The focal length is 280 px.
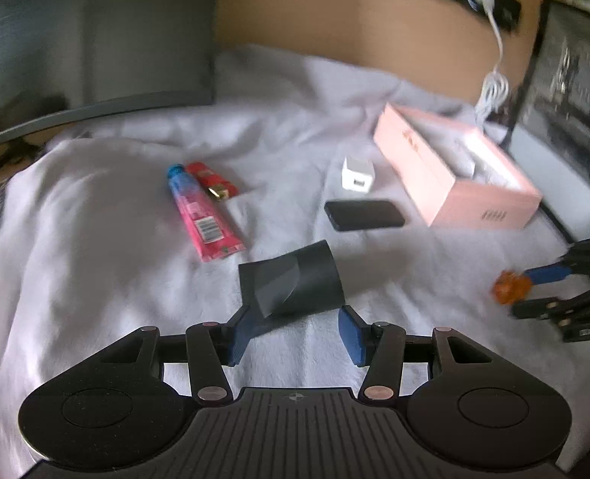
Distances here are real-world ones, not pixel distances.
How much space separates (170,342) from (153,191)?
0.20m

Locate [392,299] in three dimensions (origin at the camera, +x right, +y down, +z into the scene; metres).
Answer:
(0.080, 0.049, 0.218)

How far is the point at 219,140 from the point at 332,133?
16.1 cm

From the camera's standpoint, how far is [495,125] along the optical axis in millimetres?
420

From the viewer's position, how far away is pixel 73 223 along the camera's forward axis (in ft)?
0.57

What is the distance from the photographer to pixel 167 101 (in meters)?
0.25

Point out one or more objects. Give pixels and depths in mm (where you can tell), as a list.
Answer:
- black nozzle (294, 285)
- white sheet (105, 221): 197 mm
- pink box (457, 175)

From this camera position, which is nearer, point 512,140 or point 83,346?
point 83,346

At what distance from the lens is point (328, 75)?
329mm

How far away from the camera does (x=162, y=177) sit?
0.26 metres

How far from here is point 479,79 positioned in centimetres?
40.9

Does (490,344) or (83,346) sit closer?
(83,346)

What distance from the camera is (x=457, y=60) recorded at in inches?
15.03

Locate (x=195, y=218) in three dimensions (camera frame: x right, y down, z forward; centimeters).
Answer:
(-8.6, -1.8, 23.4)

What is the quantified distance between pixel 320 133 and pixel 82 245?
31.8 centimetres

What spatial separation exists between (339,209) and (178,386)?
21.5 cm

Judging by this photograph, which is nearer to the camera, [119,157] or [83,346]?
[83,346]

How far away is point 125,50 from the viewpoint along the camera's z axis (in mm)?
202
